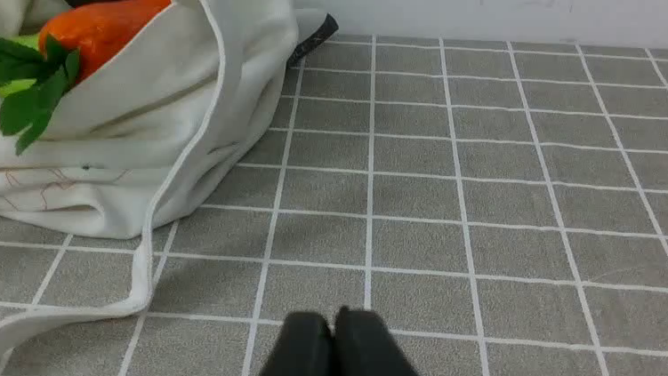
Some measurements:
Q: Out of the spot at pixel x=648, y=373 and the spot at pixel x=469, y=39, which one is the farther away?
A: That would be the spot at pixel x=469, y=39.
Q: Which of the spot at pixel x=636, y=22 and the spot at pixel x=275, y=107 is the camera farther from?
A: It's the spot at pixel x=636, y=22.
Q: What distance is the spot at pixel x=189, y=345 from the camera at? A rough figure will do.
A: I'd say 32 cm.
Q: Distance between the spot at pixel x=54, y=255 and the spot at pixel x=636, y=22 please
A rough figure will do.
A: Somewhere around 42 cm.
Q: Depth reading at the spot at pixel x=234, y=39? A rough figure will do.
A: Somewhere near 35 cm.
Q: Please estimate how far the spot at pixel x=469, y=39 lies from the spot at pixel x=275, y=107. A rough figure will do.
A: Looks like 19 cm.
Q: The spot at pixel x=54, y=255 — depth? A rough figure will do.
A: The camera is 36 cm from the spot at pixel x=54, y=255.
